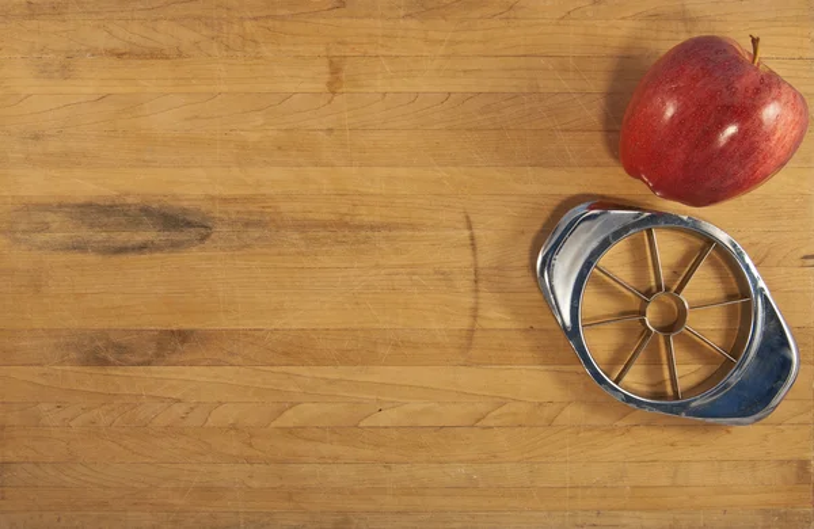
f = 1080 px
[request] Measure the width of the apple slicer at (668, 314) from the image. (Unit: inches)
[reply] About 4.1 inches.
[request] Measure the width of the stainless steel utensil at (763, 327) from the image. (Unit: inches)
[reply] About 4.0 inches.
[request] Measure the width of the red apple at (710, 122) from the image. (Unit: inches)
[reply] About 3.1 inches.
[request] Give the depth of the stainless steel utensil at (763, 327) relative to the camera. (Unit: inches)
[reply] Estimated at 22.4 inches.
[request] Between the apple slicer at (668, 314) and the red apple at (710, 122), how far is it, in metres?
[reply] About 0.111 metres.
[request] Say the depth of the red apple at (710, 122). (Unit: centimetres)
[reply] Depth: 52.2 centimetres.
